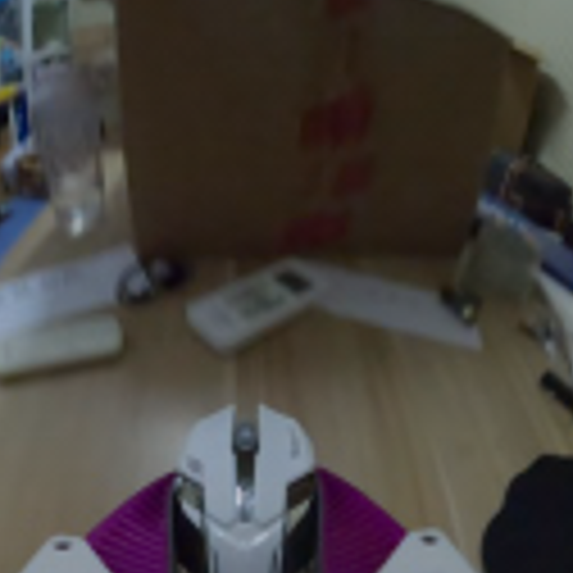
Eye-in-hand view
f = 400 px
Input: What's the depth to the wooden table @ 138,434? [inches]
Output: It's 9.6 inches away.
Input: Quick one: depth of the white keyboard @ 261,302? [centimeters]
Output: Estimated at 34.8 centimeters.
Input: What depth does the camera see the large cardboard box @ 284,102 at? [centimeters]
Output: It's about 33.8 centimeters away.
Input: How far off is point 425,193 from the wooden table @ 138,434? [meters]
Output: About 0.382 meters, straight-line.
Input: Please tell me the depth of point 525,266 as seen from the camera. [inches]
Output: 16.8 inches, roughly.
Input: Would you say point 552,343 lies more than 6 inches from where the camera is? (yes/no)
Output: Yes
